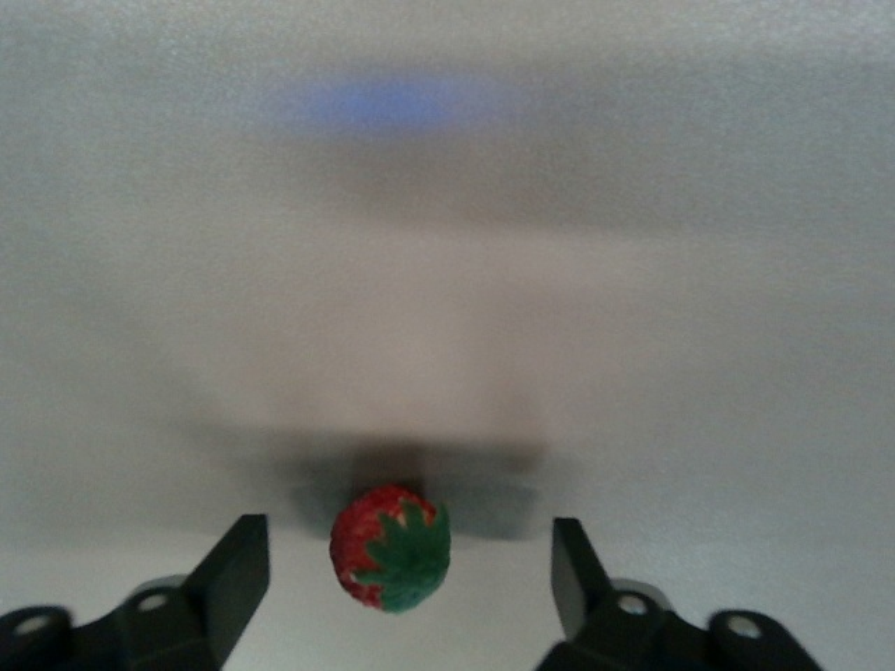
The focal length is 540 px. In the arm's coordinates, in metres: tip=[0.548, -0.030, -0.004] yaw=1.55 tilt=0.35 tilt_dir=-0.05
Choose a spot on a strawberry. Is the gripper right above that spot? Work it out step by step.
Strawberry: at (389, 538)
Where the gripper would land: (415, 534)
Gap right in the image ≈ -0.004 m
Gap up in the image ≈ 0.020 m
Image right, in the arm's axes = (cos(yaw), sin(yaw)) = (cos(1.55), sin(1.55)) = (0.021, 1.000)
Image up, in the arm's axes = (-sin(yaw), cos(yaw)) = (-1.000, 0.021)
Move = gap right × image right + gap up × image up = -0.004 × (0.021, 1.000) + 0.020 × (-1.000, 0.021) = (-0.020, -0.004) m
Goal = tip + move = (0.548, -0.030) + (-0.020, -0.004) = (0.528, -0.034) m
Length of the move = √((-0.020)² + (-0.004)²) = 0.02040 m
Lined up (within 0.02 m)? 0.02040 ≥ 0.02, so no
